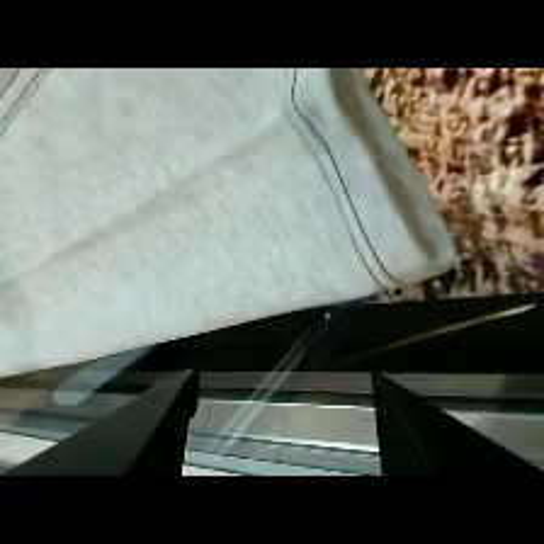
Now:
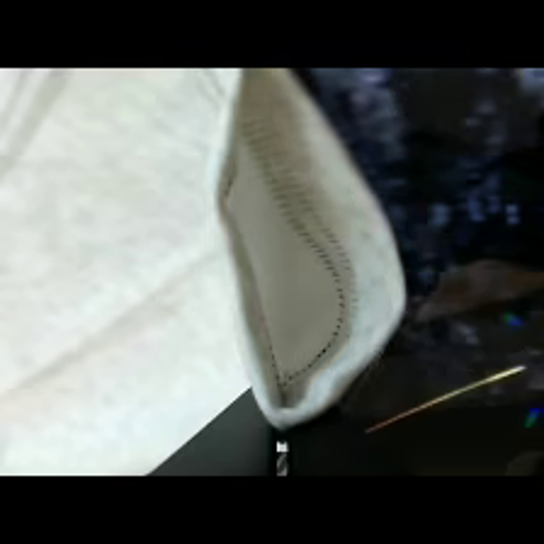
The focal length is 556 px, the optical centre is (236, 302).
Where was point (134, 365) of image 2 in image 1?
[157, 245]
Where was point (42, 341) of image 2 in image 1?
[77, 219]
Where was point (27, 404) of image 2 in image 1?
[59, 277]
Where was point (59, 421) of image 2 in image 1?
[86, 293]
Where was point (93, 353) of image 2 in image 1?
[121, 232]
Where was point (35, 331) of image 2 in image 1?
[71, 210]
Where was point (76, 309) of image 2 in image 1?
[110, 191]
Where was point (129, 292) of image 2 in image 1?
[158, 178]
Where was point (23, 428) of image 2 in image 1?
[53, 299]
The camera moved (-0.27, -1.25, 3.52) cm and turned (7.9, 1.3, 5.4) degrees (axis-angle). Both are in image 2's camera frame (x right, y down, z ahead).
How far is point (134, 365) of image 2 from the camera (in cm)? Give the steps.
Match in image 1: (157, 245)
Lens distortion: small
Without the rotation = (157, 245) rotated by (-7.9, -1.3, -5.4) degrees = (143, 330)
Disparity in y = 330 - 365 = -35 px
Pixels from centre = 330 - 302 = 28 px
Depth = (focal length * move down - pixels from centre * move ahead) / disparity = (556 * (-1.25) - 28 * 3.52) / (-35) = (-695 - 98.56) / (-35) = -793.56 / (-35) = 22.7 cm
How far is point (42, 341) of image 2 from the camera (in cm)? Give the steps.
Match in image 1: (77, 219)
Lens distortion: small
Without the rotation = (77, 219) rotated by (-7.9, -1.3, -5.4) degrees = (61, 312)
Disparity in y = 312 - 341 = -29 px
Pixels from centre = 312 - 302 = 10 px
Depth = (focal length * move down - pixels from centre * move ahead) / disparity = (556 * (-1.25) - 10 * 3.52) / (-29) = (-695 - 35.2) / (-29) = -730.2 / (-29) = 25.2 cm
